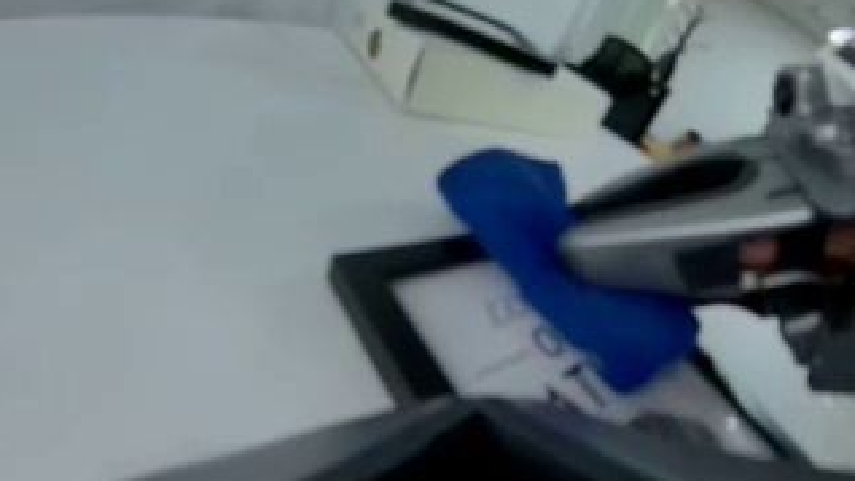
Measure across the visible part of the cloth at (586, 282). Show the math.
True span ≈ 13.4 cm
Edge pixels: (466, 157), (669, 368)
Span in pixels = √((669 − 466)² + (368 − 157)²) = 293 px
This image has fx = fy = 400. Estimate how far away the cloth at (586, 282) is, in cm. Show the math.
Distance from the camera = focal length × true span / span in pixels = 400 × 13.4 / 293 = 18.3 cm
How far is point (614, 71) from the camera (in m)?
1.532
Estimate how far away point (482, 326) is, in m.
0.153
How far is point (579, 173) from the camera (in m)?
0.359
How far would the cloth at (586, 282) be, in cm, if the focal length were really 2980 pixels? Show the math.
Distance from the camera = focal length × true span / span in pixels = 2980 × 13.4 / 293 = 136.3 cm
